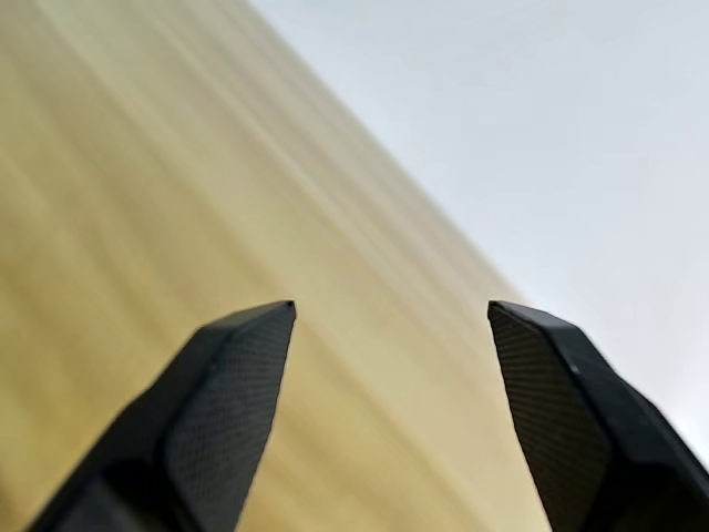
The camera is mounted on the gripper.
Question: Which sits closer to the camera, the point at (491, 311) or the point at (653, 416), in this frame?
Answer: The point at (653, 416)

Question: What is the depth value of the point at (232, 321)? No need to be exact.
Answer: Around 8 cm

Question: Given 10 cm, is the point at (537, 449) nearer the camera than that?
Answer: Yes

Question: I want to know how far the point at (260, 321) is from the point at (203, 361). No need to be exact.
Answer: Around 2 cm

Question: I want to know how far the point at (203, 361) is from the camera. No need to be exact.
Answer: Around 6 cm

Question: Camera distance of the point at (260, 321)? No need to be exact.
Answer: Around 8 cm

